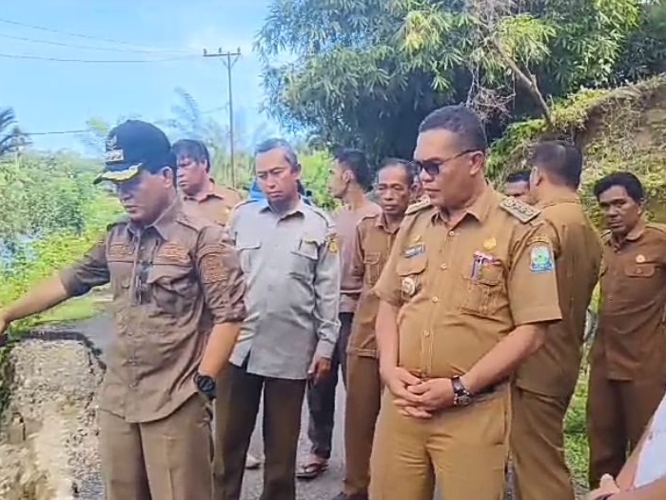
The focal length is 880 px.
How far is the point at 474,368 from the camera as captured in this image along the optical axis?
8.63 ft

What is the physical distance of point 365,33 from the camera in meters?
11.6

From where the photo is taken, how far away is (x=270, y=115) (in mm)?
12710

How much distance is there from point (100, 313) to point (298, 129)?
909cm

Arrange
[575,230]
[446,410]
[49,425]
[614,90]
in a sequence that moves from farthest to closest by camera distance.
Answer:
[614,90]
[49,425]
[575,230]
[446,410]

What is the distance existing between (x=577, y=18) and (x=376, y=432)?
10.5 m

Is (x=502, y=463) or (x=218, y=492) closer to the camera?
(x=502, y=463)

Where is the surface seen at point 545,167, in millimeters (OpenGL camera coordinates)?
(981, 382, -4060)

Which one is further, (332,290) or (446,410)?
(332,290)

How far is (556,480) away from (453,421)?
4.33 feet

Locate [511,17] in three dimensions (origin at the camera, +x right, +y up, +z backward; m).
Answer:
(2.35, 3.06, -11.58)

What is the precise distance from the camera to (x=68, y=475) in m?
4.52

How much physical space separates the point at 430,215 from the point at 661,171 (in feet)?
24.5

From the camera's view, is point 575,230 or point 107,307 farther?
point 575,230

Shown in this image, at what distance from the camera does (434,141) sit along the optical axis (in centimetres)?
273

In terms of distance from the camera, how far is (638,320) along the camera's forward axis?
4.11m

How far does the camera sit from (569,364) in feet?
12.7

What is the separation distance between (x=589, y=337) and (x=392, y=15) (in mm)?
6880

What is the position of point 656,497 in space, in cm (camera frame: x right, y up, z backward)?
(55, -42, -151)

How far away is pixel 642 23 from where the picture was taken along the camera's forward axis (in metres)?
12.7

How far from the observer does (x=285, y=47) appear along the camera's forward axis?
476 inches

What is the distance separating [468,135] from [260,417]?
200 centimetres

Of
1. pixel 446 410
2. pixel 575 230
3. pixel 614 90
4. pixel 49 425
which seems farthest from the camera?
pixel 614 90
